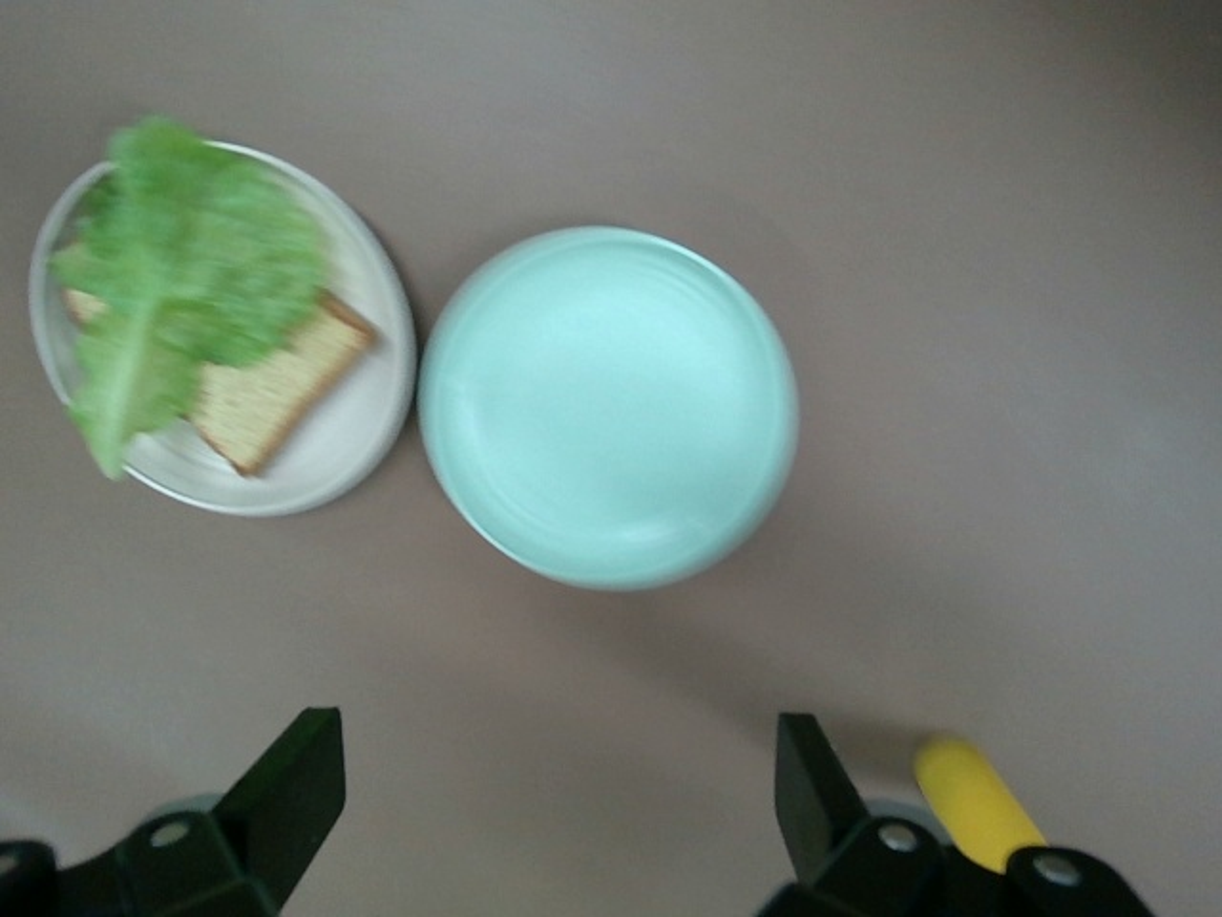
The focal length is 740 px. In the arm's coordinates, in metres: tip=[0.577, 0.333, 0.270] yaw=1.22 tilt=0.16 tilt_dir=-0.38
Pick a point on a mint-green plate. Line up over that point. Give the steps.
Mint-green plate: at (608, 402)
Where the gripper would land: (593, 436)
Offset right in the picture ≈ 0.010 m
Offset up in the picture ≈ 0.021 m
Picture right, in the arm's axes = (cos(yaw), sin(yaw)) = (cos(1.22), sin(1.22)) = (0.344, 0.939)
Picture up, in the arm's axes = (-sin(yaw), cos(yaw)) = (-0.939, 0.344)
Move = offset right × picture right + offset up × picture up = 0.010 × (0.344, 0.939) + 0.021 × (-0.939, 0.344) = (-0.016, 0.017) m
New position = tip + move = (0.577, 0.333) + (-0.016, 0.017) = (0.561, 0.350) m
Distance to move = √((-0.016)² + 0.017²) = 0.023 m
Lined up before moving (within 0.02 m)? 0.023 ≥ 0.02, so no
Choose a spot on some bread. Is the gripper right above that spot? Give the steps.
Bread: at (249, 409)
Where the gripper would land: (593, 436)
Offset right in the picture ≈ -0.188 m
Offset up in the picture ≈ 0.022 m
Picture right, in the arm's axes = (cos(yaw), sin(yaw)) = (cos(1.22), sin(1.22)) = (0.344, 0.939)
Picture up, in the arm's axes = (-sin(yaw), cos(yaw)) = (-0.939, 0.344)
Move = offset right × picture right + offset up × picture up = -0.188 × (0.344, 0.939) + 0.022 × (-0.939, 0.344) = (-0.085, -0.169) m
New position = tip + move = (0.577, 0.333) + (-0.085, -0.169) = (0.492, 0.164) m
Distance to move = √((-0.085)² + (-0.169)²) = 0.189 m
Lined up (within 0.02 m)? 0.189 ≥ 0.02, so no
